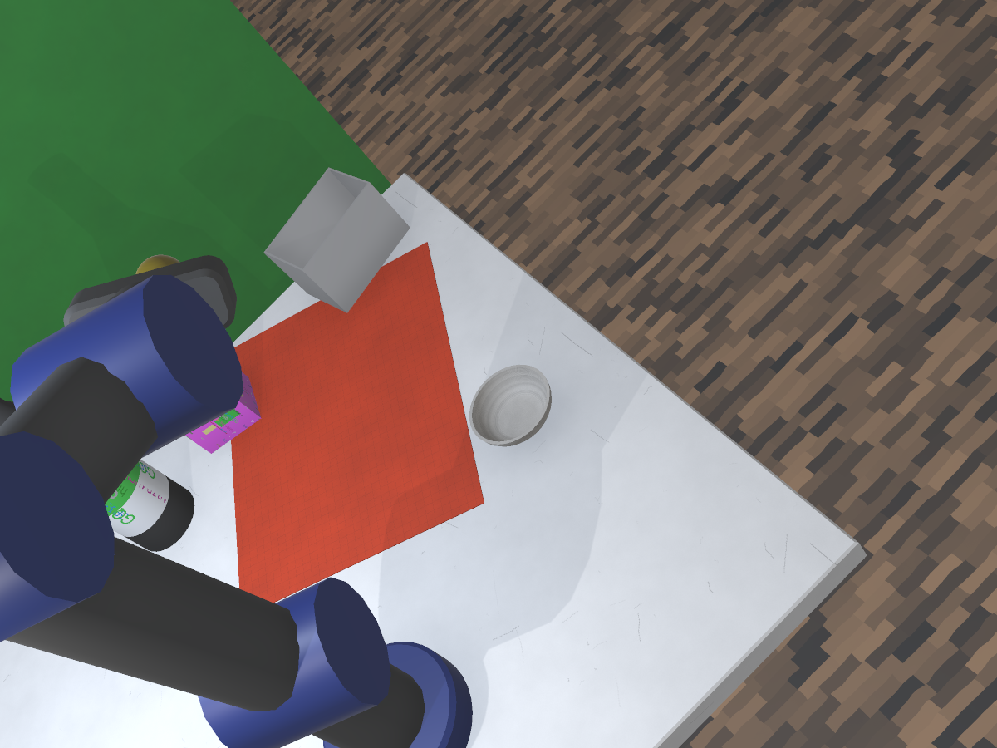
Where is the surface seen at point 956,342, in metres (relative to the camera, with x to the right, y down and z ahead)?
(0.628, -0.043, 1.645)

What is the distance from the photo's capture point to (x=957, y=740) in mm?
1389

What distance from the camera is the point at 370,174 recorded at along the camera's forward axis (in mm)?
1798

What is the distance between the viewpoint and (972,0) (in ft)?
6.361

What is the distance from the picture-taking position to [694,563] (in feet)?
3.176

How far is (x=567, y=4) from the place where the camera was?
2446mm

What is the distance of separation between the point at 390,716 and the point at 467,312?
0.450 meters

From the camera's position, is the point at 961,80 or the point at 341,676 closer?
the point at 341,676

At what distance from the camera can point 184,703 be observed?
1154 millimetres

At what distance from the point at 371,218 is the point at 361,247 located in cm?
3.3

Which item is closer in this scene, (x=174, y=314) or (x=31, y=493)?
(x=31, y=493)

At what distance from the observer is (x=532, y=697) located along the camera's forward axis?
38.46 inches

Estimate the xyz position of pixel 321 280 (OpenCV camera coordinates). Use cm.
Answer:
(-19.0, -10.0, 128.9)

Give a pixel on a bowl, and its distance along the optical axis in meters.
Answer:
(511, 405), 1.140 meters

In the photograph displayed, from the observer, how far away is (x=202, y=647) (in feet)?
2.509

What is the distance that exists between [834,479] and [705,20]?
99.7cm

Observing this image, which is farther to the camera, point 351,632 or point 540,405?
point 540,405

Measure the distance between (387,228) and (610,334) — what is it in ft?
2.293
